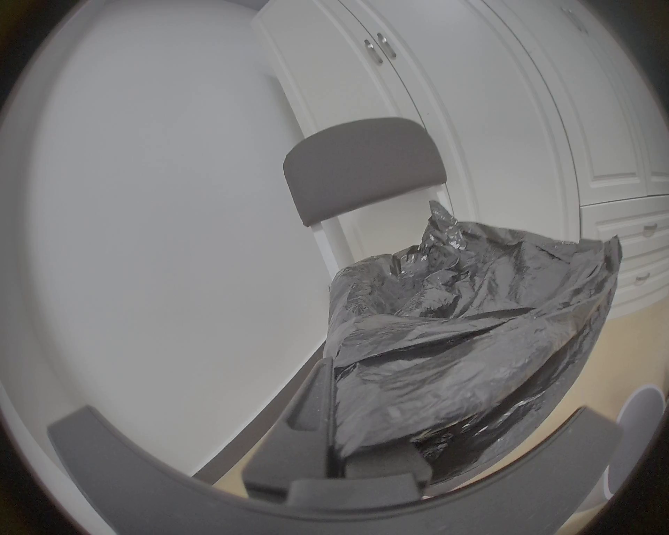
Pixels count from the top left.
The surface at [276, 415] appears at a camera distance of 56.2 centimetres.
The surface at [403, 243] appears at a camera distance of 58.5 centimetres.
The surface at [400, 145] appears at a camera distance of 36.3 centimetres.
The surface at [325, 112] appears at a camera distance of 50.9 centimetres.
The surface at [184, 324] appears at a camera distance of 42.2 centimetres.
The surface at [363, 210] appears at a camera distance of 61.5 centimetres.
